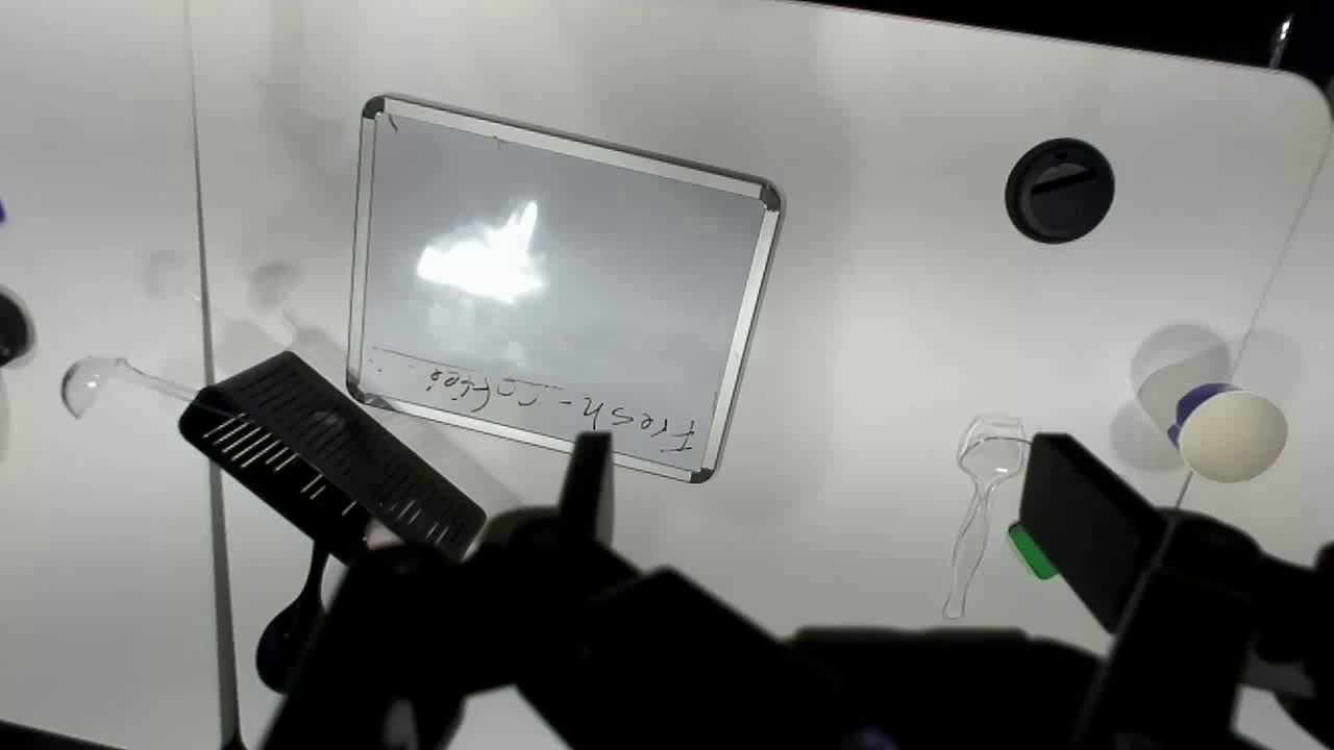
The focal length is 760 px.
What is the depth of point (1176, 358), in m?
0.627
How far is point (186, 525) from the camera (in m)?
0.800
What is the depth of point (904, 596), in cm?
73.5
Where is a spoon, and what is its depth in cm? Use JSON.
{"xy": [289, 631], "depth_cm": 61.0}
